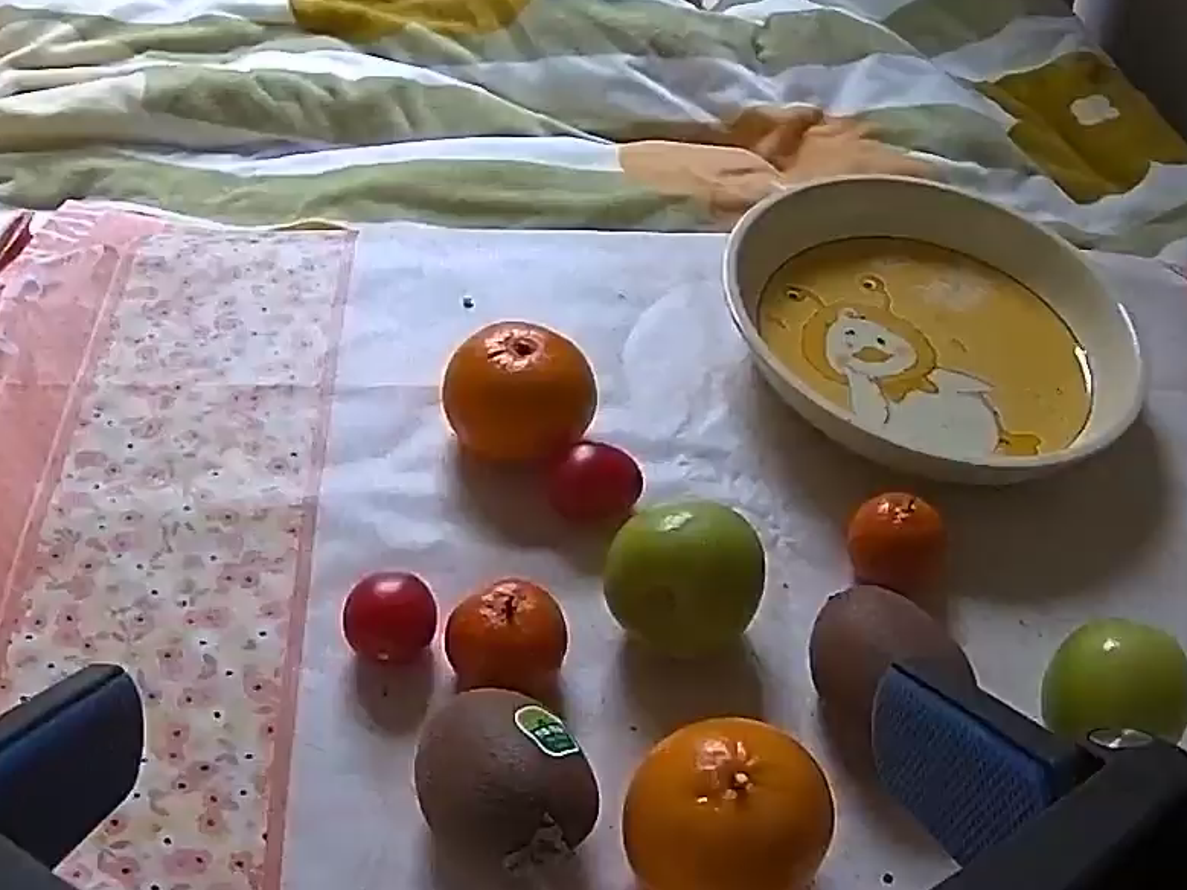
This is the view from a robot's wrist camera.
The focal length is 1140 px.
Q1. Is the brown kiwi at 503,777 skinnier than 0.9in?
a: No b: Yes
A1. a: No

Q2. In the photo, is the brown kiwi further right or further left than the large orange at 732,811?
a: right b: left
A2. b: left

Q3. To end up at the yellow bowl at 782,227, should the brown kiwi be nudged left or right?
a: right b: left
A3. a: right

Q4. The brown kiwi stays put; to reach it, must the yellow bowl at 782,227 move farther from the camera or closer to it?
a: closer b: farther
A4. a: closer

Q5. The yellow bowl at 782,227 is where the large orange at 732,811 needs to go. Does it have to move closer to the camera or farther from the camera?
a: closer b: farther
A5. b: farther

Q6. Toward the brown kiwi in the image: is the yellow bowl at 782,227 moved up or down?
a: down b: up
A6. a: down

